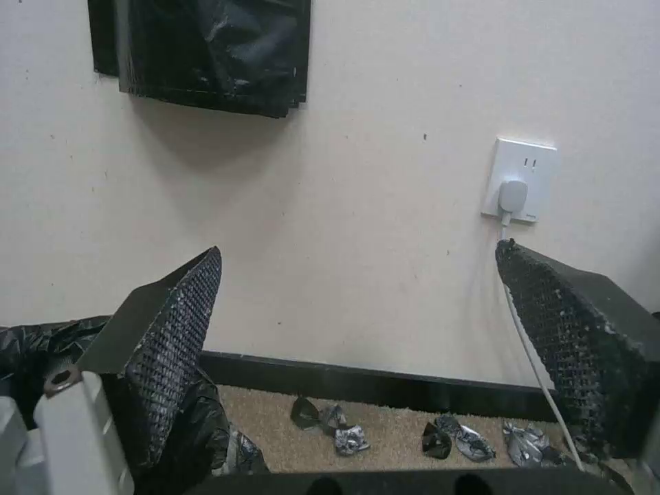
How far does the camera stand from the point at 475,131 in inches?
20.14

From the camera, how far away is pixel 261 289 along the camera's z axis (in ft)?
1.93

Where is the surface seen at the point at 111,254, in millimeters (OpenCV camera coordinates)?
(-380, 9, 566)

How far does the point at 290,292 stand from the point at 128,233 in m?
0.28

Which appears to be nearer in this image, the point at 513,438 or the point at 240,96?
the point at 240,96

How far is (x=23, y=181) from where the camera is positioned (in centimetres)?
52.8

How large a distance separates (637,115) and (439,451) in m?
0.52

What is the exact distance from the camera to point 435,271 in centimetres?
58.3

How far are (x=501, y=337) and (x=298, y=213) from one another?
42.1 cm

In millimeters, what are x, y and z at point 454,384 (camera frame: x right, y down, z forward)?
(240, 203, 650)

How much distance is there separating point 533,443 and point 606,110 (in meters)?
0.45

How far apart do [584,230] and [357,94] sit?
1.394 feet

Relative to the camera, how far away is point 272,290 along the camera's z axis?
0.59 metres

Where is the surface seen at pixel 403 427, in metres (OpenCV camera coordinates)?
(0.135, 0.256, 0.626)

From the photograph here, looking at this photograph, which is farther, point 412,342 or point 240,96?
point 412,342

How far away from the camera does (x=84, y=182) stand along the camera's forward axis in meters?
0.53

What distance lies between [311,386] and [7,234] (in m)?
0.56

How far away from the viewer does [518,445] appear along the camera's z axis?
61.4 cm

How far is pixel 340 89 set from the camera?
490 mm

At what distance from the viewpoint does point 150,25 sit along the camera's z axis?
15.02 inches
